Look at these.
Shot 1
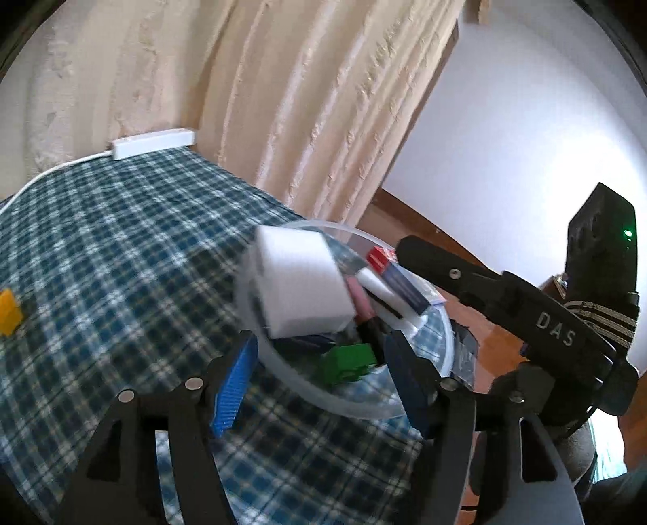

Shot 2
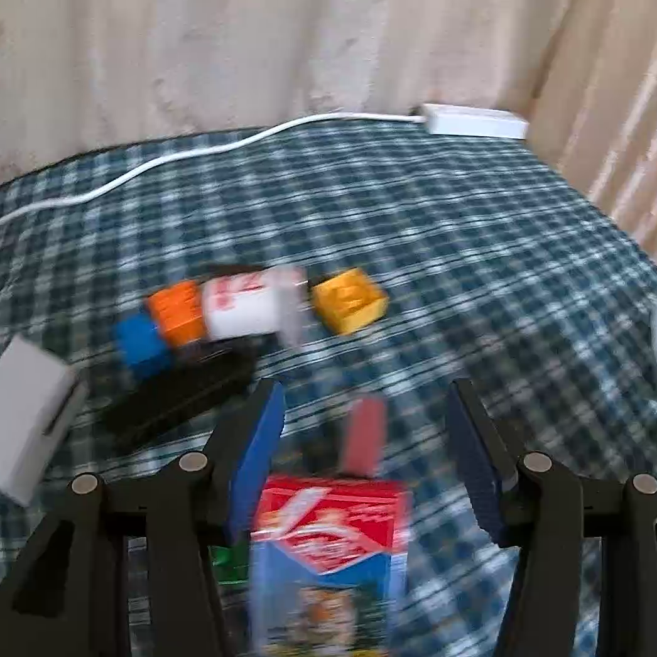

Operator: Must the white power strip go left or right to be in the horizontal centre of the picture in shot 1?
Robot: Right.
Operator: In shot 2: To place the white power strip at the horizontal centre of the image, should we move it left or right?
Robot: Left.
